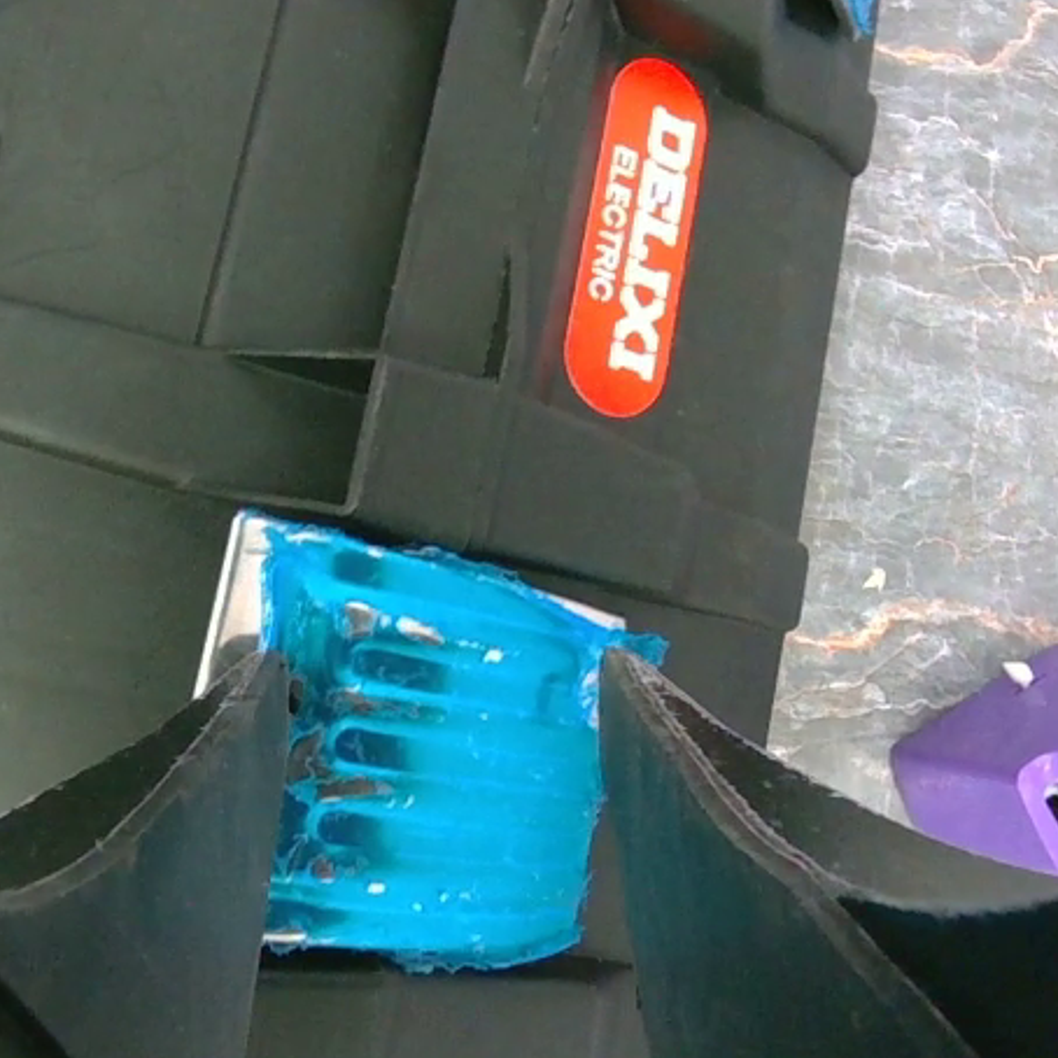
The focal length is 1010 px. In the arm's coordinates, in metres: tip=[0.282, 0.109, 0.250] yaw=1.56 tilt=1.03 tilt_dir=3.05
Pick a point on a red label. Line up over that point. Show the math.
Red label: at (632, 248)
Going straight down, the gripper lands at: (434, 673)
Offset right in the image ≈ 0.044 m
Offset up in the image ≈ 0.086 m
Image right, in the arm's axes = (cos(yaw), sin(yaw)) = (cos(1.56), sin(1.56)) = (0.011, 1.000)
Image up, in the arm's axes = (-sin(yaw), cos(yaw)) = (-1.000, 0.011)
Move = offset right × image right + offset up × image up = 0.044 × (0.011, 1.000) + 0.086 × (-1.000, 0.011) = (-0.086, 0.045) m
Goal = tip + move = (0.282, 0.109) + (-0.086, 0.045) = (0.196, 0.154) m
Length of the move = √((-0.086)² + 0.045²) = 0.097 m
Lined up already (within 0.02 m)? 0.097 ≥ 0.02, so no
